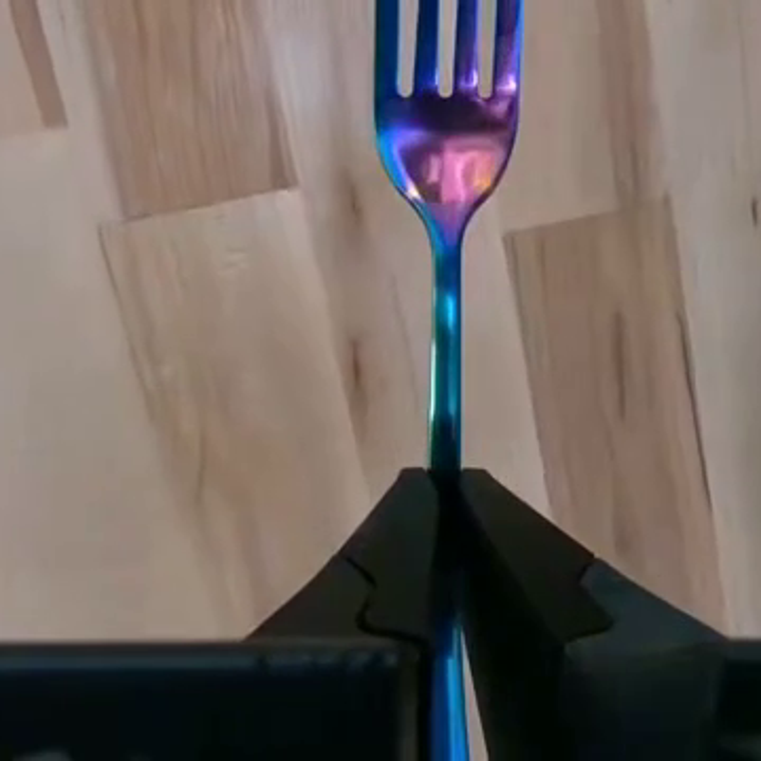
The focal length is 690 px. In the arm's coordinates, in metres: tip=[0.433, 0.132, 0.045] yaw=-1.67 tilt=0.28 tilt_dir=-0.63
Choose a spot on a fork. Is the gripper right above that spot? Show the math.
Fork: pixel (449, 146)
Spot straight below the gripper: (401, 438)
Offset right in the picture ≈ -0.001 m
Offset up in the picture ≈ 0.055 m
Picture right, in the arm's axes = (cos(yaw), sin(yaw)) = (cos(-1.67), sin(-1.67)) = (-0.099, -0.995)
Picture up, in the arm's axes = (-sin(yaw), cos(yaw)) = (0.995, -0.099)
Move = offset right × picture right + offset up × picture up = -0.001 × (-0.099, -0.995) + 0.055 × (0.995, -0.099) = (0.055, -0.004) m
Target = tip + move = (0.433, 0.132) + (0.055, -0.004) = (0.488, 0.128) m
Length of the move = √(0.055² + (-0.004)²) = 0.055 m
Lined up (within 0.02 m)? 0.055 ≥ 0.02, so no
